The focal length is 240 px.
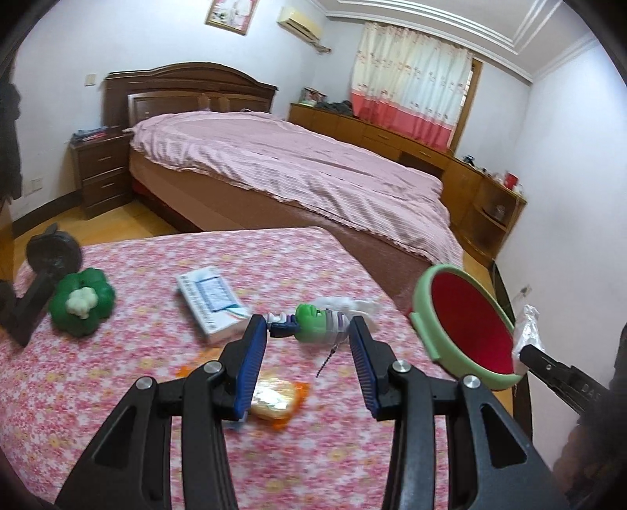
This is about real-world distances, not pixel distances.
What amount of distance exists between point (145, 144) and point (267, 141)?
0.80 metres

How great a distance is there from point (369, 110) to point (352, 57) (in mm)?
966

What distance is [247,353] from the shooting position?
86 millimetres

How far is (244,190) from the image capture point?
0.87m

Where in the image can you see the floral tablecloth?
(118, 392)

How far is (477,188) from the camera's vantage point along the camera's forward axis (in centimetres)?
215.9

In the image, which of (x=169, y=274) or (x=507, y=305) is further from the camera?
(x=507, y=305)

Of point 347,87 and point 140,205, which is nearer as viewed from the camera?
point 140,205

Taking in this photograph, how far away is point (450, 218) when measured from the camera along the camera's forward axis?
8.317 feet

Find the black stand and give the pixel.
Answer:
[35, 283]

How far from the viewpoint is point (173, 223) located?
122.7 cm

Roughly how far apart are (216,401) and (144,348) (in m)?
0.18

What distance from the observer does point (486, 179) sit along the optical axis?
77.85 inches

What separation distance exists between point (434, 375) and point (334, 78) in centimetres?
388.7

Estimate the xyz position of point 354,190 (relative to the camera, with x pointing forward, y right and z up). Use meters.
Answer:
(0.851, 0.159, 0.252)

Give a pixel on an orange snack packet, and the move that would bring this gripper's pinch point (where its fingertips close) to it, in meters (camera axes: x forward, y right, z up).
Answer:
[274,400], offset (0.035, -0.028, -0.076)

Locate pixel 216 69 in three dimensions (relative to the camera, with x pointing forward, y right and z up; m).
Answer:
(1.633, -0.902, 1.816)

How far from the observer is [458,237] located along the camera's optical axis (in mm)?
2325

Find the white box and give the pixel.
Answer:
(212,300)

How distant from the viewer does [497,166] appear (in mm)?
2284

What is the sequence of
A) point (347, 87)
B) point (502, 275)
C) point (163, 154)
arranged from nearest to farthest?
1. point (163, 154)
2. point (502, 275)
3. point (347, 87)
